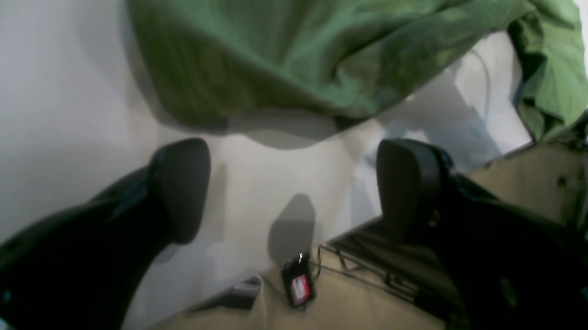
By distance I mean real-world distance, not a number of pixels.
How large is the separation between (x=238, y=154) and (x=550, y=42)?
36.1 centimetres

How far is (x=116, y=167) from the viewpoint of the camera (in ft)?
0.428

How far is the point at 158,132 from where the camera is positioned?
13.8cm

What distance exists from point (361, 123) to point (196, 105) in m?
0.113

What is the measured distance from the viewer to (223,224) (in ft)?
0.486

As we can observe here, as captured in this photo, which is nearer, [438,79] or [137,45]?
[137,45]

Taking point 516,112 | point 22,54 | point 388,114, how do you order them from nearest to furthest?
point 22,54 < point 388,114 < point 516,112

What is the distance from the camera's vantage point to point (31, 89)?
0.119m

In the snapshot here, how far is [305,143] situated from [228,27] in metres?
0.085

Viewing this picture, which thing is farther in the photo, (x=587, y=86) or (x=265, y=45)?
(x=587, y=86)

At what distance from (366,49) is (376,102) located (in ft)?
0.132

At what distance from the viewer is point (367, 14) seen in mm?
191

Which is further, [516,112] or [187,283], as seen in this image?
[516,112]

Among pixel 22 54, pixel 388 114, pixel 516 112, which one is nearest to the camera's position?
pixel 22 54

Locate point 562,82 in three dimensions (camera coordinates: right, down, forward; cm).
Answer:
(29.2, -9.5, 27.1)

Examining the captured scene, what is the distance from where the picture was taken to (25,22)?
0.393ft

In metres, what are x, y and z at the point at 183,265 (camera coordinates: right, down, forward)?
(-0.065, 0.055, 0.140)

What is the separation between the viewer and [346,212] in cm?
17.8

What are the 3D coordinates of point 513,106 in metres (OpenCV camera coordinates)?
(0.221, -0.063, 0.255)

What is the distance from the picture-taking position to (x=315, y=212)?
0.170 metres

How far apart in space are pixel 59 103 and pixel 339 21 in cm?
17.8

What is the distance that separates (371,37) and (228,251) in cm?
18.5

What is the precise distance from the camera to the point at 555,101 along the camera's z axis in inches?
10.47
